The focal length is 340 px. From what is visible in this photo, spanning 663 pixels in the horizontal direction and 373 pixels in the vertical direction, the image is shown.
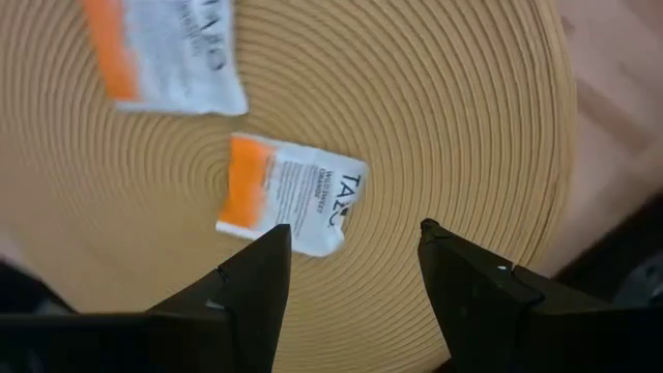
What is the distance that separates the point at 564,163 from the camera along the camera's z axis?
0.176 meters

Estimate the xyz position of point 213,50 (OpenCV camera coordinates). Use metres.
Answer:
(-0.058, -0.067, 0.168)

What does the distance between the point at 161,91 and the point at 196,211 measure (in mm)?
78

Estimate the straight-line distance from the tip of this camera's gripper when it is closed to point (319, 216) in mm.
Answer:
94

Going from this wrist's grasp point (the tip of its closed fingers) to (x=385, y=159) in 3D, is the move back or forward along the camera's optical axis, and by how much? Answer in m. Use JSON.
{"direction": "forward", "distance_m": 0.079}

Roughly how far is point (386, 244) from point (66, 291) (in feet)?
0.843

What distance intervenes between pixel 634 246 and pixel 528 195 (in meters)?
0.065

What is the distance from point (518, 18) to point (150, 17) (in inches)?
6.86

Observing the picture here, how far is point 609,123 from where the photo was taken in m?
0.165

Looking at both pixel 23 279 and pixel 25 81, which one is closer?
pixel 25 81

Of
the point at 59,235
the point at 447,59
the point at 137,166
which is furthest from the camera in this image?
the point at 59,235

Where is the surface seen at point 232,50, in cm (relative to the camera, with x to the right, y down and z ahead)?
(-5.0, -6.9, 17.1)

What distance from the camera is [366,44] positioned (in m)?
0.164

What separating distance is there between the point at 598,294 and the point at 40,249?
0.379 meters

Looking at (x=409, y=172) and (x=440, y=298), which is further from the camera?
(x=409, y=172)

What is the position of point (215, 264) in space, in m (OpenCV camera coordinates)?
(-0.080, 0.056, 0.236)

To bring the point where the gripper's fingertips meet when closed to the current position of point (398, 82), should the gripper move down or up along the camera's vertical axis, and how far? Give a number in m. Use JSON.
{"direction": "up", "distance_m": 0.070}

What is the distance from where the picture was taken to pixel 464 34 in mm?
157

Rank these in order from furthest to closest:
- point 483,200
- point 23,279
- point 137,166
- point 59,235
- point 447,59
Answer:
point 23,279 > point 59,235 > point 137,166 > point 483,200 > point 447,59

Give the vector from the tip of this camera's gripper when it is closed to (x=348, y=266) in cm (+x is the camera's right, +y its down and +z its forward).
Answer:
(0.2, 3.5, 11.3)

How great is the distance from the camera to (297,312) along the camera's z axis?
0.245 m

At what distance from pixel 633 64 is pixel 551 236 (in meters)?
0.095

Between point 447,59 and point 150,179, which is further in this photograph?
point 150,179

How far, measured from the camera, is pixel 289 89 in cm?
17.9

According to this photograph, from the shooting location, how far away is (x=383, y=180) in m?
0.195

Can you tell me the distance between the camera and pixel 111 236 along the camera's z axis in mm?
237

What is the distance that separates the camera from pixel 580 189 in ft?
0.594
